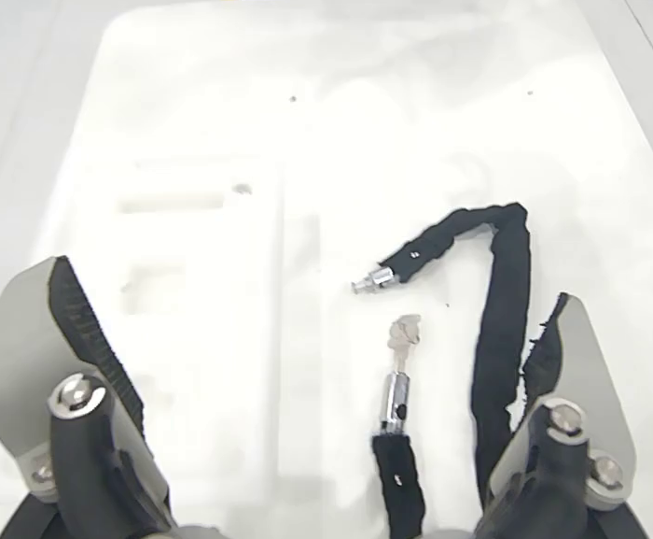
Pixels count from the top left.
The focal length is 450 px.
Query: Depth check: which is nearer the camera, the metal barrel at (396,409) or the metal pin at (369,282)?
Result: metal barrel
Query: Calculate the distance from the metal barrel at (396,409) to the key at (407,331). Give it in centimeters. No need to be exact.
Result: 6
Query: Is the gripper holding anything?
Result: No, its jaws are open and not gripping anything.
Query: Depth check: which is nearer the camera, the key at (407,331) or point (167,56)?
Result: key at (407,331)
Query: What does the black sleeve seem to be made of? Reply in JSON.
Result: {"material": "fabric"}
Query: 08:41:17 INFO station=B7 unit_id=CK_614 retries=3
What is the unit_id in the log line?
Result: CK_614
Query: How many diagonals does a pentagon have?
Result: A pentagon has five diagonals.
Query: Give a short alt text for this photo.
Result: Open gripper above a black-sleeved lock
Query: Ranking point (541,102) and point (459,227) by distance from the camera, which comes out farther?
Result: point (541,102)
